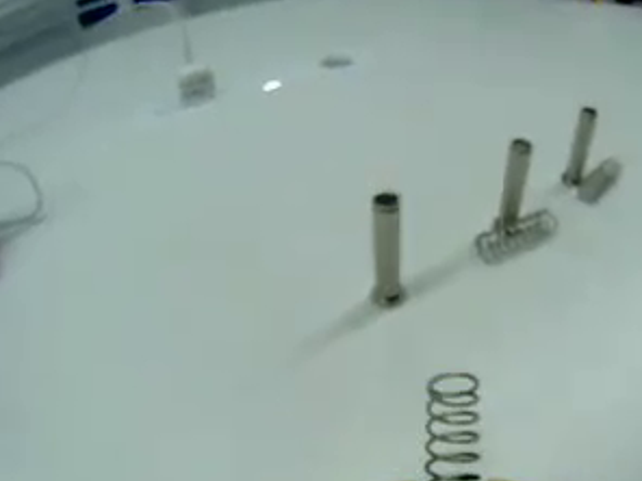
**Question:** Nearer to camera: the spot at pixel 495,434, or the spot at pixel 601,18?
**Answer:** the spot at pixel 495,434

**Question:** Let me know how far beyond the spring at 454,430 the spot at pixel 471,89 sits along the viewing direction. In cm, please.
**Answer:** ~27.1 cm

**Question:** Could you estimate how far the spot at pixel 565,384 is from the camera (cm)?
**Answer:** ~17.1 cm

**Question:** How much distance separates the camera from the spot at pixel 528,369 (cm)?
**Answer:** ~18.0 cm

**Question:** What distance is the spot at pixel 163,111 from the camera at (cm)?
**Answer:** ~46.0 cm

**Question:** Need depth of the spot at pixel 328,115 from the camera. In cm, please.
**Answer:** ~40.1 cm

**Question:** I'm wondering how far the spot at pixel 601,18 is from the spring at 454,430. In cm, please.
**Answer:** ~108.0 cm

